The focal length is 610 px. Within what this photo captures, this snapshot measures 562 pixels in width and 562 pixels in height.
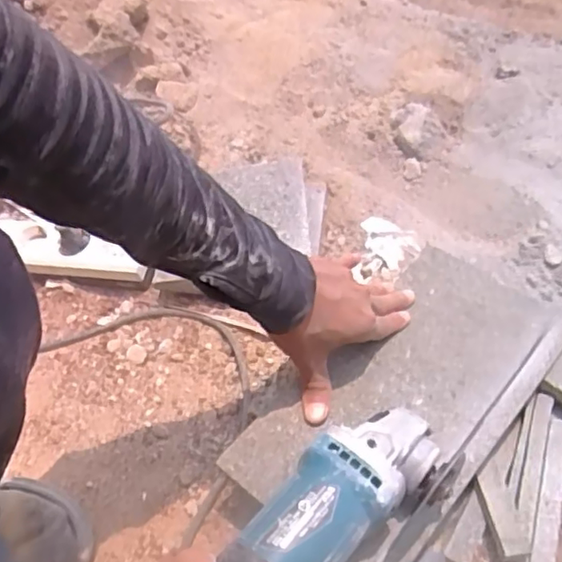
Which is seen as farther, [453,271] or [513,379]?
[453,271]

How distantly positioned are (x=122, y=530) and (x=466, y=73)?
700 millimetres

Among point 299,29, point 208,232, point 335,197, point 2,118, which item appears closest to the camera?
point 2,118

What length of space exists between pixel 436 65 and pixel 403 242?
341 millimetres

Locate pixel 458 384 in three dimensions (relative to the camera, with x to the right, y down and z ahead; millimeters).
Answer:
(143, 85, 496)

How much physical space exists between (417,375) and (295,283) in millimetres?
155

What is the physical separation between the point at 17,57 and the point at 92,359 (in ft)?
1.345

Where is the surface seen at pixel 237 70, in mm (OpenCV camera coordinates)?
(-62, -294, 866)

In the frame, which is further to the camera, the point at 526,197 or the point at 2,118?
the point at 526,197

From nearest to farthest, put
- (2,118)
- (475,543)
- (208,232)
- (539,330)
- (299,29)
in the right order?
1. (2,118)
2. (208,232)
3. (475,543)
4. (539,330)
5. (299,29)

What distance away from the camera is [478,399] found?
0.488 meters

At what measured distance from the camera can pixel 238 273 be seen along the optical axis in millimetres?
365

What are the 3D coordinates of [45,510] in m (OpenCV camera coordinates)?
(-0.183, 0.178, 0.468)

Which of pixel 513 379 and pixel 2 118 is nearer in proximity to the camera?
pixel 2 118

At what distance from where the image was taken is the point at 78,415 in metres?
0.565

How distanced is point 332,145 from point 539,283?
295 mm

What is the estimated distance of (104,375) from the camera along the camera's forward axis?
59.5 cm

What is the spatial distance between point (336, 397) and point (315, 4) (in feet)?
2.386

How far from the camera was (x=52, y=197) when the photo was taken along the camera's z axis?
28.7cm

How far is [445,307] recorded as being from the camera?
54.9 cm

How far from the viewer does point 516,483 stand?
19.35 inches

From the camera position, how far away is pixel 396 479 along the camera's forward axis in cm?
37.9

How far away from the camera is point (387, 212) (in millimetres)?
693
